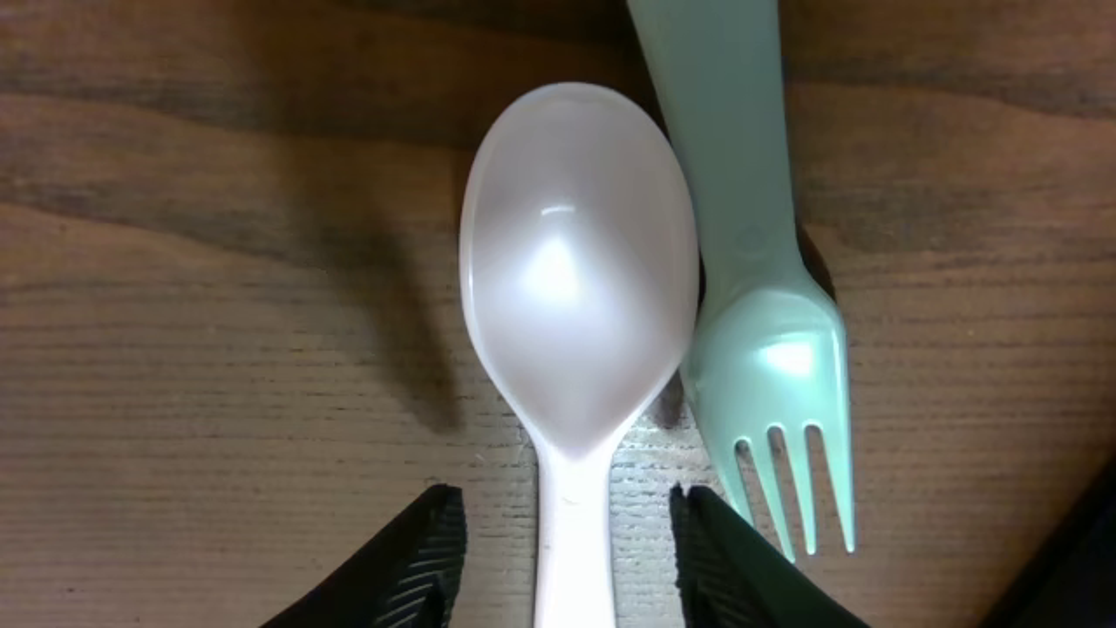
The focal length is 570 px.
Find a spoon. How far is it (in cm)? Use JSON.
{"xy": [579, 236], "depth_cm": 7.1}
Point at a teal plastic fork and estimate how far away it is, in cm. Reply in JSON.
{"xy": [764, 367], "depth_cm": 8.6}
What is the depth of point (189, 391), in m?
0.099
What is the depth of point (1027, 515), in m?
0.119
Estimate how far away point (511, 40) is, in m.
0.069
